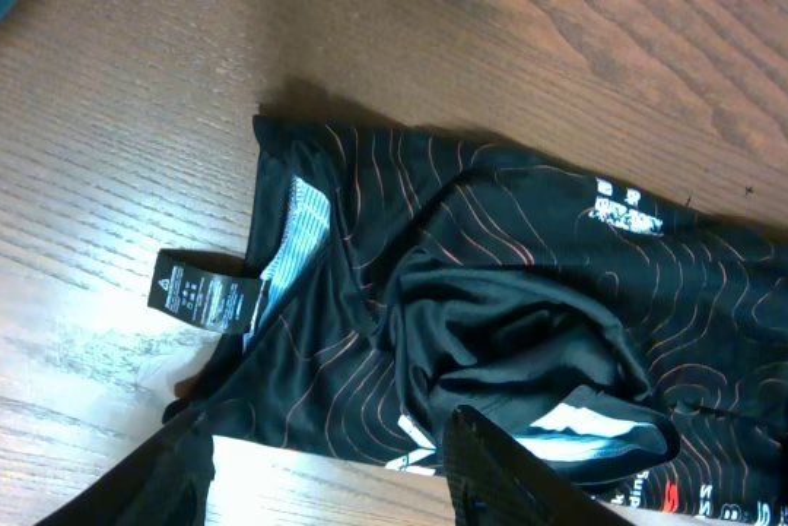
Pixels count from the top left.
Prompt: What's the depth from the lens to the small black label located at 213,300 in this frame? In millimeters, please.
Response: 225 mm or so.

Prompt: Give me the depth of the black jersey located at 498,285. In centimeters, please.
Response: 23.8 cm.

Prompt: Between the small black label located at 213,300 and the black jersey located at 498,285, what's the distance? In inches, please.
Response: Best guess: 5.5 in.

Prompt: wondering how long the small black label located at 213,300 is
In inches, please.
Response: About 2.0 in.

